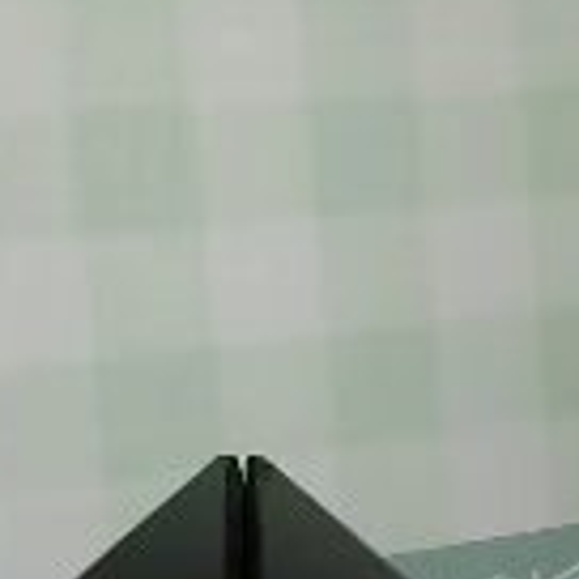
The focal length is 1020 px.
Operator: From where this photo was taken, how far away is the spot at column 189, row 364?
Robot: The spot at column 189, row 364 lies at roughly 32.9 centimeters from the camera.
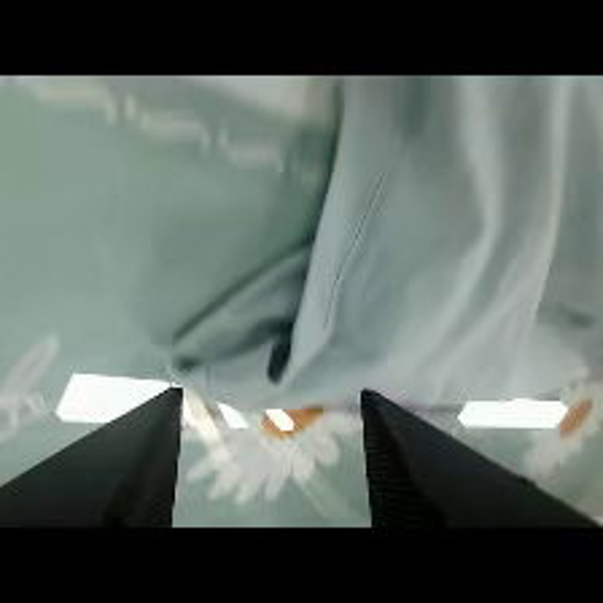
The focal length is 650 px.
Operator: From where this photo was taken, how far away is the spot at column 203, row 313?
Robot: The spot at column 203, row 313 lies at roughly 26.6 centimeters from the camera.
